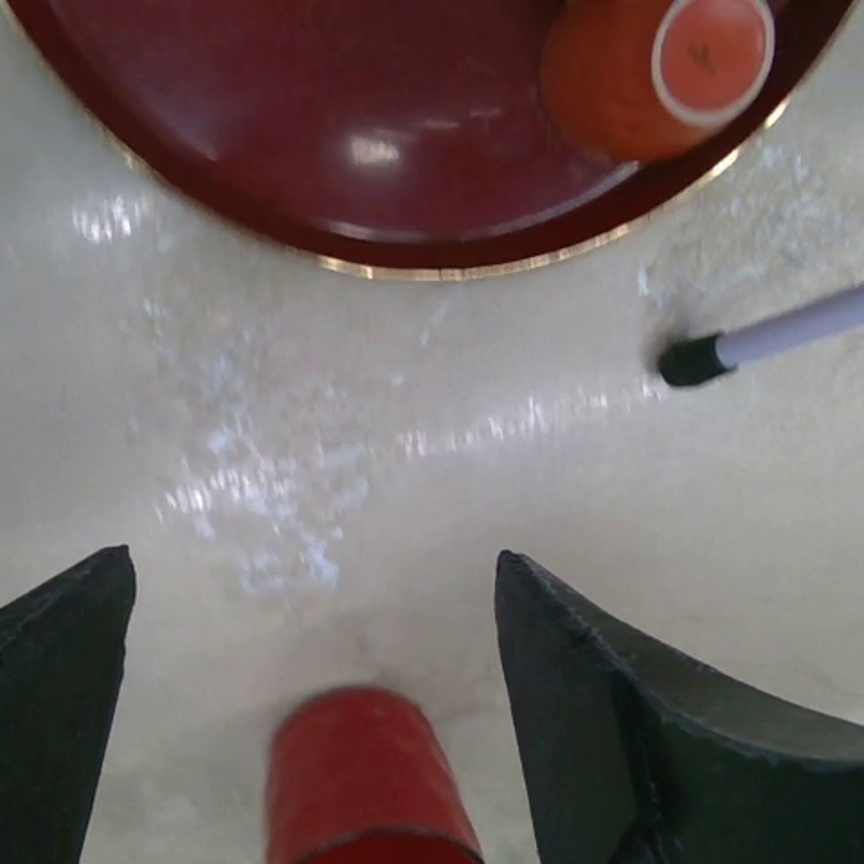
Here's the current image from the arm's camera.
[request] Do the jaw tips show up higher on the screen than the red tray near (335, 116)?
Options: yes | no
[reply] no
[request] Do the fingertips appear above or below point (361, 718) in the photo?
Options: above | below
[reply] above
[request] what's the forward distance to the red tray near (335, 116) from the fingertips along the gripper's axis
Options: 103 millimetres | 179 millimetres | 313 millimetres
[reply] 179 millimetres
